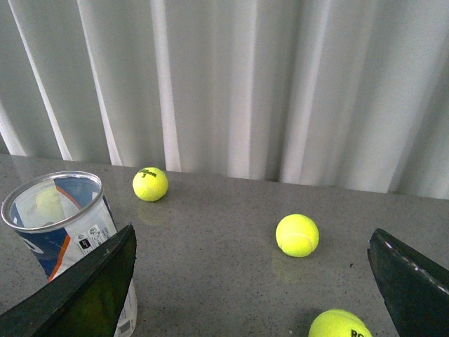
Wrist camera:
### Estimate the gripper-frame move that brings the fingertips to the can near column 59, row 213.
left: 16.3 centimeters; down: 9.4 centimeters; forward: 12.9 centimeters

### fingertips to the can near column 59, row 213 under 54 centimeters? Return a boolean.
true

